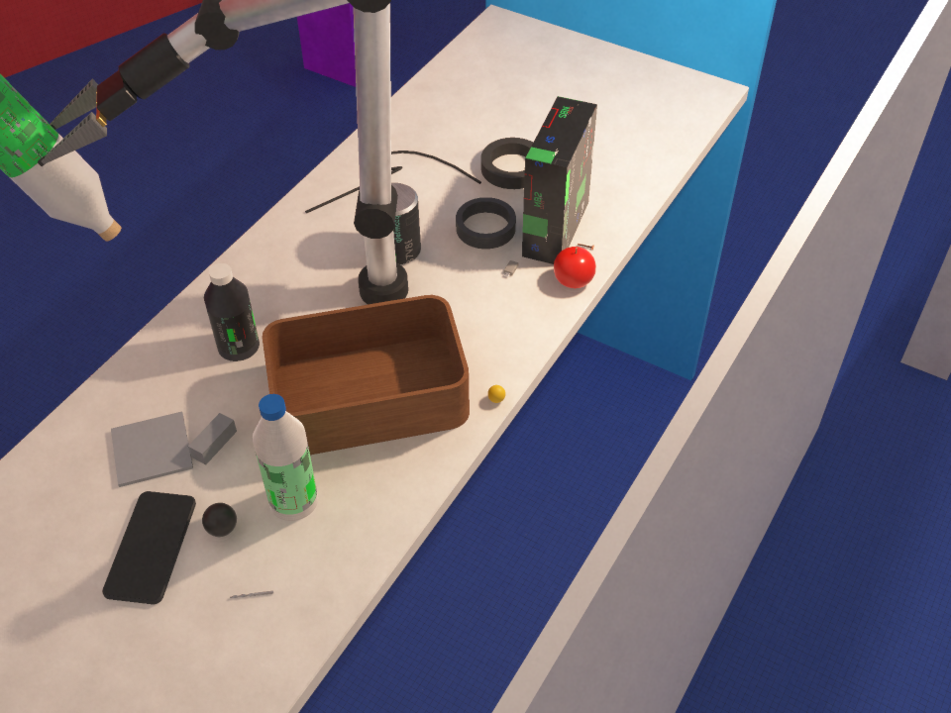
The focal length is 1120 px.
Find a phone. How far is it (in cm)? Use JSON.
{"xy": [150, 548], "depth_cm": 139.6}
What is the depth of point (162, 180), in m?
3.15
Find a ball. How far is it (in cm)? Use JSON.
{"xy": [496, 393], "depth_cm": 153.7}
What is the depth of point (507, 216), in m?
1.79
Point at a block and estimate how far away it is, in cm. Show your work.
Pixel: (212, 439)
Endpoints: (194, 458), (230, 418)
Apparent size = √((230 − 194)² + (458 − 418)²) = 54 px
True size ≈ 7.1 cm
Distance from the camera = focal length × true size ÷ apparent size = 1120 × 7.1 ÷ 54 = 147.3 cm
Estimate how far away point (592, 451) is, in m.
2.52
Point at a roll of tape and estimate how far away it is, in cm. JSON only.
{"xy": [500, 151], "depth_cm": 190.1}
